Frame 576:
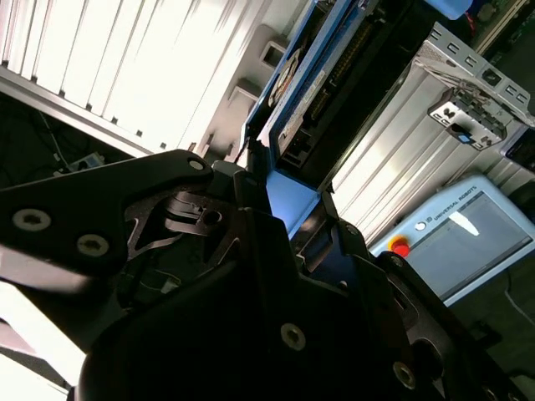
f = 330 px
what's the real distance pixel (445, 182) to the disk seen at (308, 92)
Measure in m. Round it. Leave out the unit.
0.51
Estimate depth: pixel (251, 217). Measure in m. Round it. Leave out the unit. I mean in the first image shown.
0.09
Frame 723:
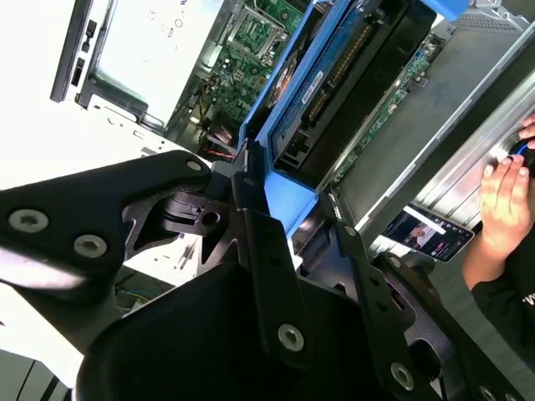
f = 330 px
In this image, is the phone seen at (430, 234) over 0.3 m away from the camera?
yep
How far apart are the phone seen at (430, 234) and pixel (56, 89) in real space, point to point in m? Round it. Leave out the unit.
0.58
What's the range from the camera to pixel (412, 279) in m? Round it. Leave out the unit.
0.12
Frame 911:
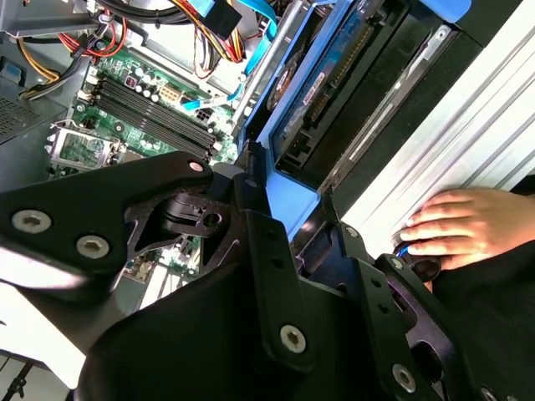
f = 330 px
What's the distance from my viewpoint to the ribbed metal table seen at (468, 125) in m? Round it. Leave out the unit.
0.39
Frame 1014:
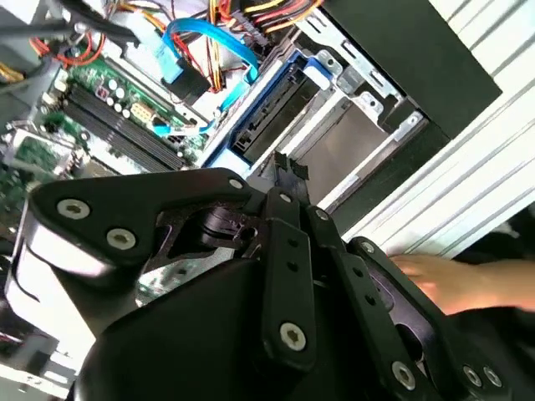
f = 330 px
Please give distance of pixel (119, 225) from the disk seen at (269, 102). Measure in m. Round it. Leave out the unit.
0.15
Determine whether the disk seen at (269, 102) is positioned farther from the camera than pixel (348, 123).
nope
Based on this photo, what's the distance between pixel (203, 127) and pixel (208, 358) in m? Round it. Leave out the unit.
0.26
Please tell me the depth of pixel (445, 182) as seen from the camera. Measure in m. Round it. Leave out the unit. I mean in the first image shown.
0.56
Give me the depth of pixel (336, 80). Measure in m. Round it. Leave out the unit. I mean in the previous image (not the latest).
0.14
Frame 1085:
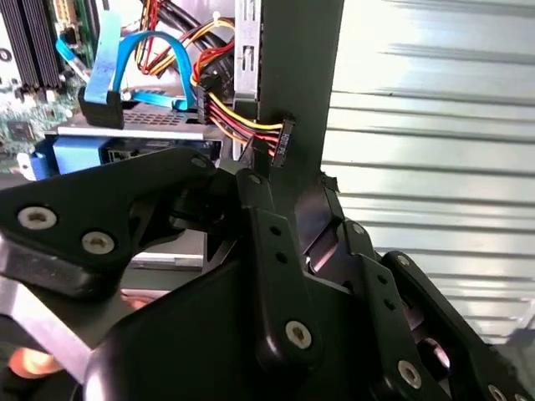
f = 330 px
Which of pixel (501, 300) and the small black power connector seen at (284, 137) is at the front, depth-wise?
small black power connector seen at (284, 137)
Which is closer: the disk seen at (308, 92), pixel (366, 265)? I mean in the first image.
pixel (366, 265)
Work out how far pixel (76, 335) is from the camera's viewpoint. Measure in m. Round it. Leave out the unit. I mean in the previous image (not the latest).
0.06
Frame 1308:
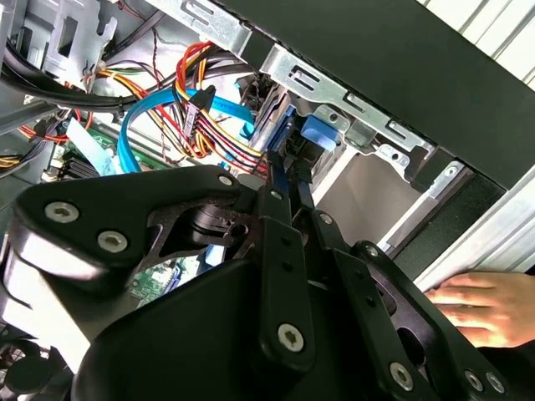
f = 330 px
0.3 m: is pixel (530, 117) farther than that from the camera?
nope
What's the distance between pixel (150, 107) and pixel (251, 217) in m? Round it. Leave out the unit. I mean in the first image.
0.46
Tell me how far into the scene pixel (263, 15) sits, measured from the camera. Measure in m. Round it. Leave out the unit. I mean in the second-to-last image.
0.15
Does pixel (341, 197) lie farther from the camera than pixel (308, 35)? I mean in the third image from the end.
yep
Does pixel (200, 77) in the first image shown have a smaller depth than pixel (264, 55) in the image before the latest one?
nope
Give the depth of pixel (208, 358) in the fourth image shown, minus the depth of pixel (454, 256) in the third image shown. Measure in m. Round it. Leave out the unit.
-0.39
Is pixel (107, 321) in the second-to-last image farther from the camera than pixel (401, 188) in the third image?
nope
